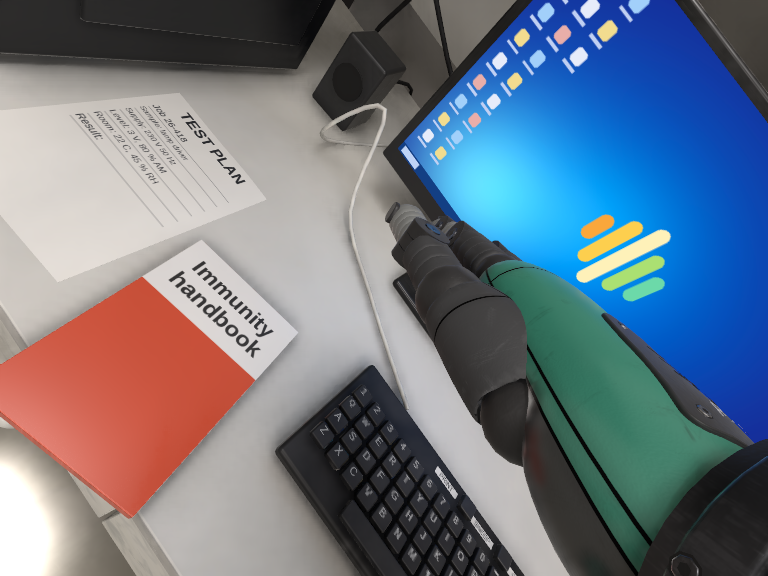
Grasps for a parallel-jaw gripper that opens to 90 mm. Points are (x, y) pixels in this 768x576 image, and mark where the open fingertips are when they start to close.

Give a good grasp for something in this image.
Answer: [[452, 490], [477, 524]]

